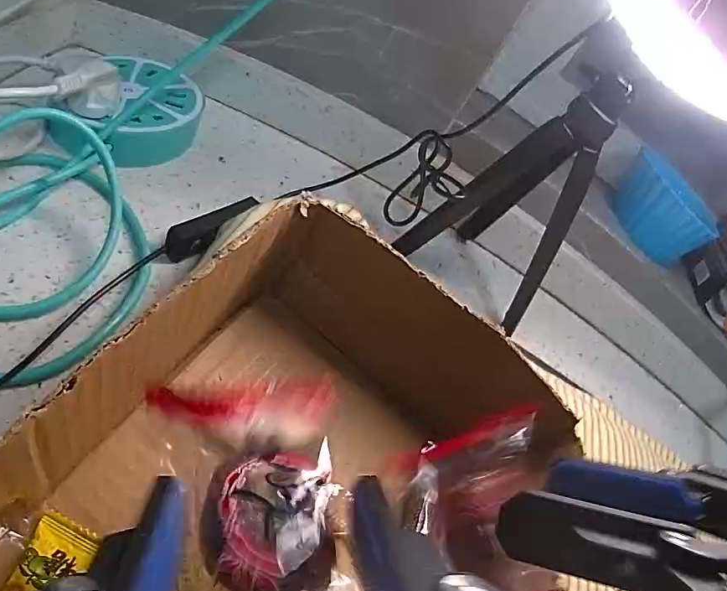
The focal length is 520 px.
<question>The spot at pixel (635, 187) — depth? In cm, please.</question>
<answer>The camera is 43.6 centimetres from the spot at pixel (635, 187).</answer>
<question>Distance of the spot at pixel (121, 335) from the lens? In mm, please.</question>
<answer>138 millimetres, roughly.</answer>
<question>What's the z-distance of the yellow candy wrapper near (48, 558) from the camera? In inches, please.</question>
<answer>Roughly 5.1 inches.</answer>
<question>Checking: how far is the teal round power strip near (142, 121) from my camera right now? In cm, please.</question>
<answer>Looks like 31.3 centimetres.</answer>
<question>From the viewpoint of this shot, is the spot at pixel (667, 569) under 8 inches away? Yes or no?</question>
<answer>yes</answer>
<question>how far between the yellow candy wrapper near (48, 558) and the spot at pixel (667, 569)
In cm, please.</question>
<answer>Straight line: 18.0 centimetres.</answer>
